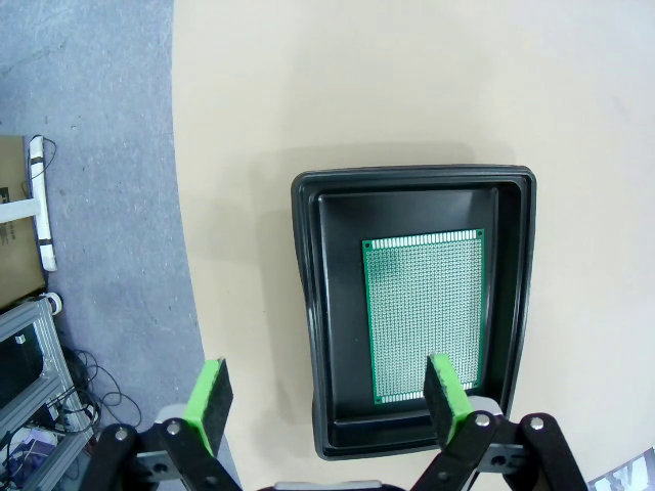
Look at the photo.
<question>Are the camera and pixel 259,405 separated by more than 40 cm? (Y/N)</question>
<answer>N</answer>
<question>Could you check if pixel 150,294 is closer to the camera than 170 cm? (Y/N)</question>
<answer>Y</answer>
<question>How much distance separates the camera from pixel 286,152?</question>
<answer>20.8 cm</answer>
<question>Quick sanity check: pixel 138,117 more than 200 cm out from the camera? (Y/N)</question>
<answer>N</answer>
